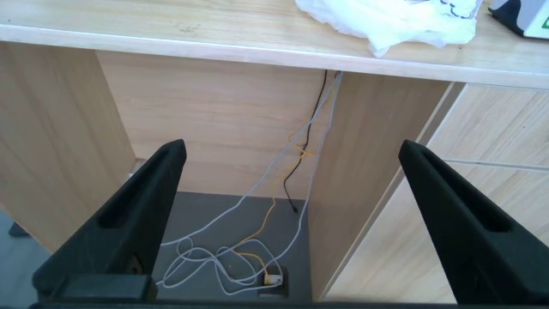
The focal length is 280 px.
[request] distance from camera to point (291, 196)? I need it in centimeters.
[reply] Depth: 132.8 cm.
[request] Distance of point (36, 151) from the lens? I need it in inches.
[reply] The depth is 26.7 in.
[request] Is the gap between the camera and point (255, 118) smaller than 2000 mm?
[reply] Yes.
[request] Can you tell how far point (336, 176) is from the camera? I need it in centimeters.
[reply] It's roughly 87.3 cm from the lens.
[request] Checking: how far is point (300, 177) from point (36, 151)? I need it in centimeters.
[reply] They're about 87.5 cm apart.
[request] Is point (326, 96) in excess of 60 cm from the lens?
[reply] Yes.
